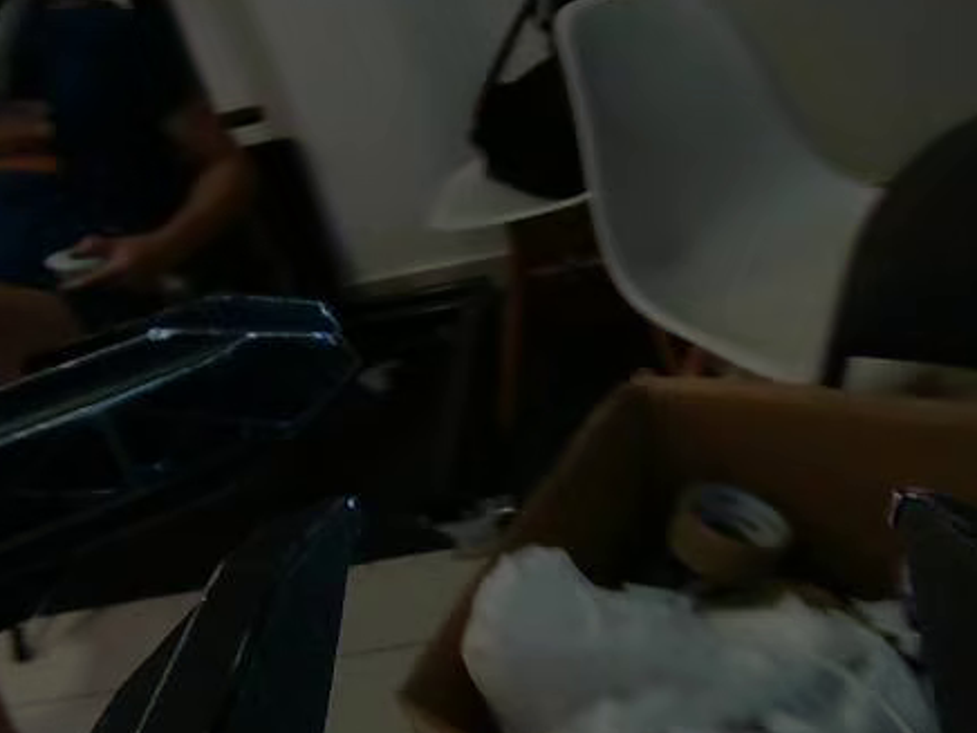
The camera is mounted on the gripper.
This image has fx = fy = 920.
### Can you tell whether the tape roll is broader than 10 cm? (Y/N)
N

